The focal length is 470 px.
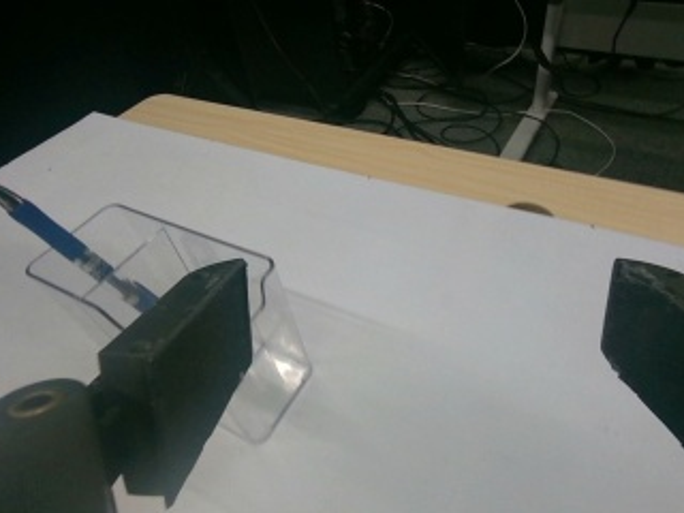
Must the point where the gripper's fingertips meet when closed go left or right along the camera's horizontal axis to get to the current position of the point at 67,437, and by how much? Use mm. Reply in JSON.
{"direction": "left", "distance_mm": 50}

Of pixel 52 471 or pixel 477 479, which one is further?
pixel 477 479

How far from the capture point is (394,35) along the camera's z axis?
1890mm

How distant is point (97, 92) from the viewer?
1307mm

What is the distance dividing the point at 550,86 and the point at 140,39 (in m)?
1.29

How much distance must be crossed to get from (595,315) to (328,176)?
0.867 ft

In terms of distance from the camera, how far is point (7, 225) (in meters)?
0.47

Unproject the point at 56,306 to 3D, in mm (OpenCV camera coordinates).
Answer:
(-222, 39, 383)

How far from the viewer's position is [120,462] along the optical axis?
6.8 centimetres

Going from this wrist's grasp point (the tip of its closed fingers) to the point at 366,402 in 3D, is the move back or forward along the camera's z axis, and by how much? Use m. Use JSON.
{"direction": "forward", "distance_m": 0.173}

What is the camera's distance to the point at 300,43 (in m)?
1.52

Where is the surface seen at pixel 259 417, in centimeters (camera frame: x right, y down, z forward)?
(-4.8, 9.5, 27.8)

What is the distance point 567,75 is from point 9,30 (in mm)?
1776

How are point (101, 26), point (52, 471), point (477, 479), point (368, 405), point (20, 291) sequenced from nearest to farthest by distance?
point (52, 471) → point (477, 479) → point (368, 405) → point (20, 291) → point (101, 26)

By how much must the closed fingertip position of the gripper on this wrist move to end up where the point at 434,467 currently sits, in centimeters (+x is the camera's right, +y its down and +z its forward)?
(3.2, 11.0, 14.0)

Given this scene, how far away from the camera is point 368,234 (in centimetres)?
38.6

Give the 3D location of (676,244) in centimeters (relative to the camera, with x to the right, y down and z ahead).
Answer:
(27.2, -1.0, 35.2)

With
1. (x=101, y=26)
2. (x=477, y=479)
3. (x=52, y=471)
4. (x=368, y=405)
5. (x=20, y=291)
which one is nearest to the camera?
(x=52, y=471)

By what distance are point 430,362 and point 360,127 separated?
1.50m

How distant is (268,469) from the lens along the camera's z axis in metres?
0.27

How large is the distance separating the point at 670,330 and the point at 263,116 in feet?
1.86

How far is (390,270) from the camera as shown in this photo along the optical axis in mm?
354

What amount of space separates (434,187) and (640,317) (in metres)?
0.38

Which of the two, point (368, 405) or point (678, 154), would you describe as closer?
point (368, 405)

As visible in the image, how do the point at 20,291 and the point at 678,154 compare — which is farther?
the point at 678,154

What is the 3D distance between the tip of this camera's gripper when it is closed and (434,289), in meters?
0.23

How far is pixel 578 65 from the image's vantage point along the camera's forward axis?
1.80 meters
